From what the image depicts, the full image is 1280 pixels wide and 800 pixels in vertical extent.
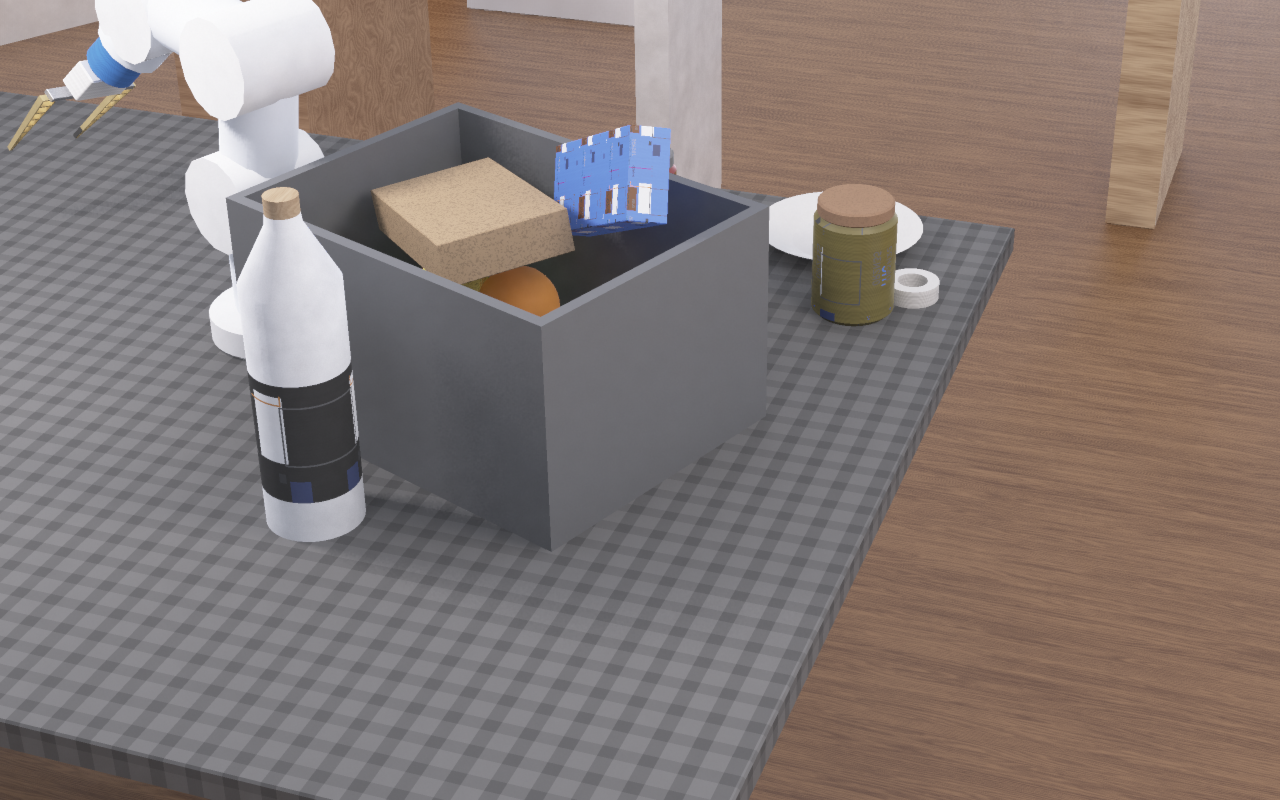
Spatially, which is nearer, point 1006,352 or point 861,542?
point 861,542

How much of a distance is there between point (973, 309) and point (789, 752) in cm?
65.8

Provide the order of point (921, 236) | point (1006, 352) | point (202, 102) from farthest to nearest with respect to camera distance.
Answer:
1. point (1006, 352)
2. point (921, 236)
3. point (202, 102)

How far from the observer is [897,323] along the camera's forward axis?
84.04 inches

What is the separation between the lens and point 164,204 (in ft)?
7.95

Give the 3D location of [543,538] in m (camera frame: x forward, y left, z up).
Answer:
(1.782, 0.083, -0.119)

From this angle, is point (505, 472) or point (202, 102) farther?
point (202, 102)

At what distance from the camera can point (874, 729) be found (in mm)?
2556

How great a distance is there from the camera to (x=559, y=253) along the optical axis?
6.091 feet

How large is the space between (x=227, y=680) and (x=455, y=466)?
0.30 metres

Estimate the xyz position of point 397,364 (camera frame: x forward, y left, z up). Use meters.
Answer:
(1.825, 0.214, 0.031)

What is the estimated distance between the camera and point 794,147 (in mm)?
4138

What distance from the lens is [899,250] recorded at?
7.335ft

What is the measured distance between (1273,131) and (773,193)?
1057 mm

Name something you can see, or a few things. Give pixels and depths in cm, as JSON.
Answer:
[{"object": "box", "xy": [472, 221], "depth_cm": 185.6}, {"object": "jar", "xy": [854, 254], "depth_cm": 208.3}]

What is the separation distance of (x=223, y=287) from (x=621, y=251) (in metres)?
0.49

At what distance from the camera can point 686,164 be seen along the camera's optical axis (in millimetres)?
3310

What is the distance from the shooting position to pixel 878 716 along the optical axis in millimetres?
2578
